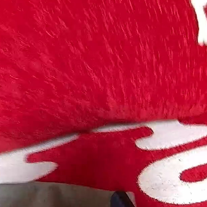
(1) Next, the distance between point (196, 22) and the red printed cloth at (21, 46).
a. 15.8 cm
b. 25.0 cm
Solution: a. 15.8 cm
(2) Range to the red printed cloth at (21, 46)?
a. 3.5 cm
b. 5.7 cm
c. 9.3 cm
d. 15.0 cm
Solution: d. 15.0 cm
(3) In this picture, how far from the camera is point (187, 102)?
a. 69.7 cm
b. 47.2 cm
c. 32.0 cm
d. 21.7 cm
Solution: d. 21.7 cm
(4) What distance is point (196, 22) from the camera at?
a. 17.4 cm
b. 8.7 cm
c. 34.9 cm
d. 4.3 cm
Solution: a. 17.4 cm
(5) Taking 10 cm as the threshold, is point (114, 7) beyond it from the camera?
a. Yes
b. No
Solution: a. Yes
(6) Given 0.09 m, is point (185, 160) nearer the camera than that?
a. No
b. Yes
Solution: a. No
